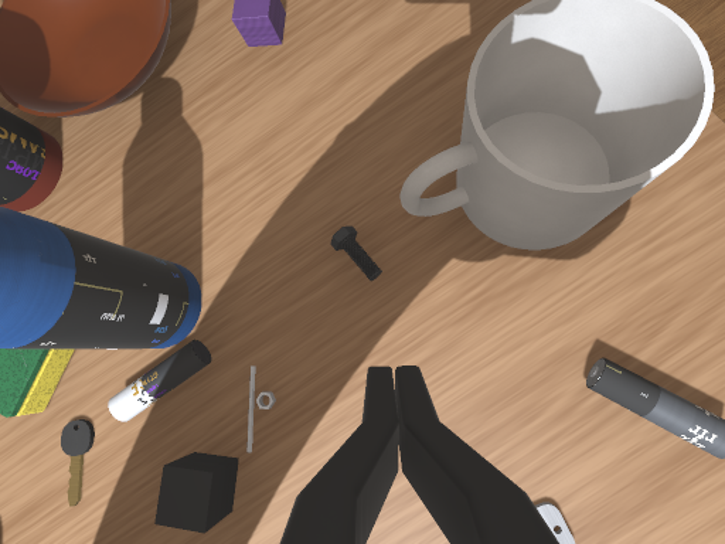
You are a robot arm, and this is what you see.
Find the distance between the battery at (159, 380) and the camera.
Approximately 24.7 centimetres
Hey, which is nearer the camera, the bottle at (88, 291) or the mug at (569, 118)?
The bottle
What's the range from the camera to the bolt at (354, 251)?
Approximately 24.6 centimetres
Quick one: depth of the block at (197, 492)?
Approximately 21.8 centimetres
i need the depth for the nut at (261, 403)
Approximately 24.9 centimetres
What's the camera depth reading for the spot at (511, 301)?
Approximately 23.7 centimetres
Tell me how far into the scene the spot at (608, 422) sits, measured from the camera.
Approximately 21.6 centimetres
